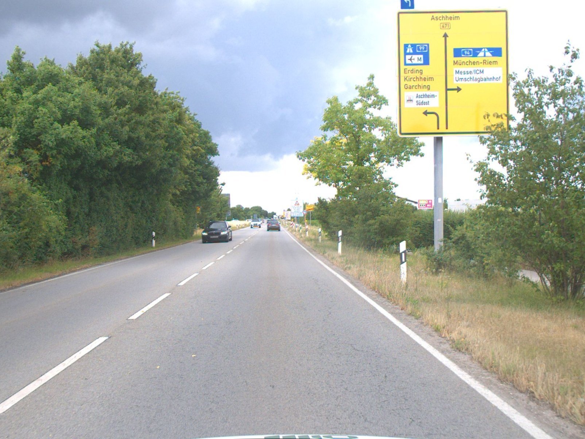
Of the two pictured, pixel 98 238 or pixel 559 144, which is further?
pixel 98 238

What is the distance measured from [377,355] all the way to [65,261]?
18533 millimetres

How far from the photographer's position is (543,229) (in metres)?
9.20

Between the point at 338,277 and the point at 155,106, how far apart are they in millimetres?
19113

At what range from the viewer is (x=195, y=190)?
47.9m

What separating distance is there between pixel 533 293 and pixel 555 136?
2.63m

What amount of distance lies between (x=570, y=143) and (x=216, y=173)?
44.6m

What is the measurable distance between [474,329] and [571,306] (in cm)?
269

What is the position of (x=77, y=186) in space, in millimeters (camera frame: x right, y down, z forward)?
(-8687, -1254, 23629)

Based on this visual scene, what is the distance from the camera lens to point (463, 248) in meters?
15.6

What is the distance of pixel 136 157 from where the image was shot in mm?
26402

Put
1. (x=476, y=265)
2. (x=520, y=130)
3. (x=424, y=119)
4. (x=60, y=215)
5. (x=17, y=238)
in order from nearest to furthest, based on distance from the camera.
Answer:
(x=520, y=130) < (x=476, y=265) < (x=17, y=238) < (x=424, y=119) < (x=60, y=215)

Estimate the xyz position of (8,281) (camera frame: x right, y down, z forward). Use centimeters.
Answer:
(-763, 157, 1570)

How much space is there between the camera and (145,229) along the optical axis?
111ft

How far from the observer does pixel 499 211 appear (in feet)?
33.2

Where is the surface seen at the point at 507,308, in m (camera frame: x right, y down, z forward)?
(3.28, 1.29, 9.12)

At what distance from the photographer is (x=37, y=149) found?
21.9 meters

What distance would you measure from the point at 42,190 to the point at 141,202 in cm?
1305

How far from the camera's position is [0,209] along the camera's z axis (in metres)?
16.6

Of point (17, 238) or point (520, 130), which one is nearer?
point (520, 130)

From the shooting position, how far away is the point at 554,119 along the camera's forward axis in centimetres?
1009

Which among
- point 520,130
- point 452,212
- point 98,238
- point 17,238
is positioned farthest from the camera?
point 452,212

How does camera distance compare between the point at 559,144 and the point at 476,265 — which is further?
the point at 476,265
